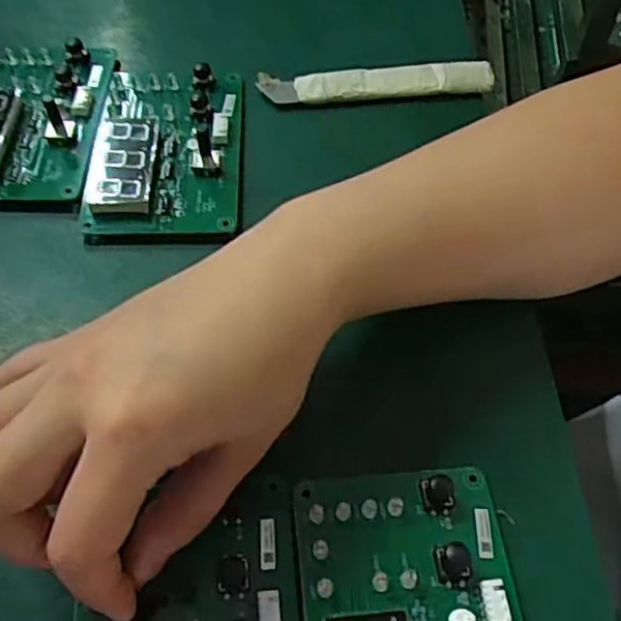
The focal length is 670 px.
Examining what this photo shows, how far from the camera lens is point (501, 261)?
27.3cm

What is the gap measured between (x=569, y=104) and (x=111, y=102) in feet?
0.787

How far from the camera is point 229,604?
0.234m

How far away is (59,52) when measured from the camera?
39.3 cm

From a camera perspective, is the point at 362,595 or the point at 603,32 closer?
the point at 362,595

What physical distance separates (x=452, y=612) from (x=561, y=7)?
528mm

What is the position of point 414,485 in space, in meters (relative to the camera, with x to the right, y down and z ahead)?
(0.040, 0.068, 0.258)

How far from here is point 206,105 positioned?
1.194 feet

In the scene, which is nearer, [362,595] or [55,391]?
[55,391]

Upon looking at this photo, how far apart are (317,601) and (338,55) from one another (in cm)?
47.0

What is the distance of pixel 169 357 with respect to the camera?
20.1cm

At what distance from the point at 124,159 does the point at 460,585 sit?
248mm

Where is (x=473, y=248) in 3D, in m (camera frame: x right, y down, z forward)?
(0.065, -0.025, 0.264)

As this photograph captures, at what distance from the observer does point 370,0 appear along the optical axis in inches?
20.22

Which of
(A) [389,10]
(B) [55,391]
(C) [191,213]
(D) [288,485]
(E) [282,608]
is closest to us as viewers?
(B) [55,391]

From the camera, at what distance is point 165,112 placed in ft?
1.187

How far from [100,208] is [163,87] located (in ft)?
0.310

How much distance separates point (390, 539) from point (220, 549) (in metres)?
0.063

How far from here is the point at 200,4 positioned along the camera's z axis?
1.816 feet

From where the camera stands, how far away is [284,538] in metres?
0.247

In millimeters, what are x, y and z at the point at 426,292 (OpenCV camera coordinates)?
(46, -7, 262)

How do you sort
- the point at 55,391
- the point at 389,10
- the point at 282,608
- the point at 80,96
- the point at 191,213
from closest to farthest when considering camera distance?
the point at 55,391, the point at 282,608, the point at 191,213, the point at 80,96, the point at 389,10
